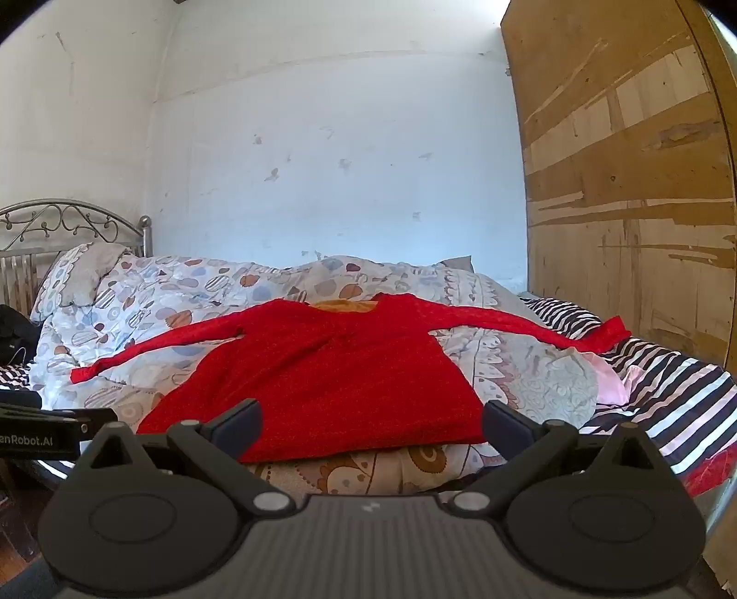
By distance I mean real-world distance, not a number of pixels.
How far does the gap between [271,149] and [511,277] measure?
60.05 inches

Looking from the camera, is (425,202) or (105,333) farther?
(425,202)

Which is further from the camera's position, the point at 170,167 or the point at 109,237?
the point at 170,167

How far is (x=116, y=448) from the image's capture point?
65 millimetres

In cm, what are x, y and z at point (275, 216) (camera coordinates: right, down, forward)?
(-54.0, -58.3, 179.7)

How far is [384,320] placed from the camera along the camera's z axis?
0.675 meters

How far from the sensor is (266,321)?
0.685 metres

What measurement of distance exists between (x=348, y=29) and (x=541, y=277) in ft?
6.067

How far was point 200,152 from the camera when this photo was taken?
68.97 inches

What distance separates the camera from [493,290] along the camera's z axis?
0.873 metres

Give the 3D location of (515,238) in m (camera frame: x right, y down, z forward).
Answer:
(0.770, -0.441, 1.696)

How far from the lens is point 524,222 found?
5.489 feet

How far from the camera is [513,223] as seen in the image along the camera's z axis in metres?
1.681

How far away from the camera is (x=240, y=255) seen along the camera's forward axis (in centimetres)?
186.1

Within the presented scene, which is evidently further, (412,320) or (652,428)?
(412,320)

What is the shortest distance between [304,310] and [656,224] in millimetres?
923

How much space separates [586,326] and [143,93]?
2.741 metres
